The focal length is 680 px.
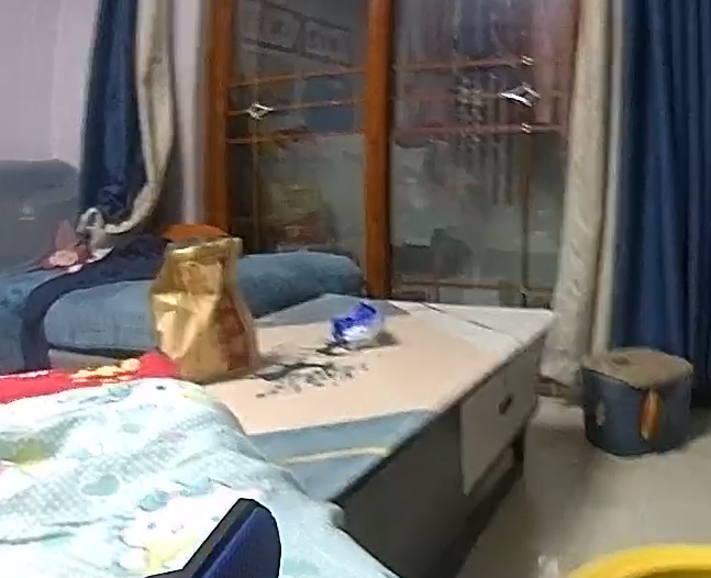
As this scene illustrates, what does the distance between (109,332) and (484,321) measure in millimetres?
1122

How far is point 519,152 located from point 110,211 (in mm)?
1701

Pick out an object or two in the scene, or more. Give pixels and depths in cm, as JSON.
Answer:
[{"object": "table", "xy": [435, 352], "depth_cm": 135.6}, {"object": "bag", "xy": [202, 313], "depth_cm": 118.6}, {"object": "wrapper", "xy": [355, 322], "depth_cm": 143.3}]

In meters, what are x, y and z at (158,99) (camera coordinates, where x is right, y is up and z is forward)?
(-0.896, 0.813, 2.816)

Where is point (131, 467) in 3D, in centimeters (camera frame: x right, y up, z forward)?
(-16.7, -12.2, 45.9)

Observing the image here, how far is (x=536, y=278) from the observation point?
2496 millimetres

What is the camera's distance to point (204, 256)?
1.198 m

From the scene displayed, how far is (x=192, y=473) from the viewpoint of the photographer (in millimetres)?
455

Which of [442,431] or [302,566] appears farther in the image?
[442,431]

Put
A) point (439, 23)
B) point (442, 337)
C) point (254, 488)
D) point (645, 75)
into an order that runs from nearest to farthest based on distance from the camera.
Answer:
point (254, 488)
point (442, 337)
point (645, 75)
point (439, 23)

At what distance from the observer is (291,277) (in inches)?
86.92

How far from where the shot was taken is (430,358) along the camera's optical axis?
4.320 ft

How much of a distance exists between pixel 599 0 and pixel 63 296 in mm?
1996

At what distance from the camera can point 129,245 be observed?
8.750 feet

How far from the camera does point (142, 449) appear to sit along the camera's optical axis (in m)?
0.474

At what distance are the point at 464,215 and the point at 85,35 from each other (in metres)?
2.258

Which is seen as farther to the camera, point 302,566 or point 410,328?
point 410,328

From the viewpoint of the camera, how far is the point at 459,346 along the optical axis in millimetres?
1394
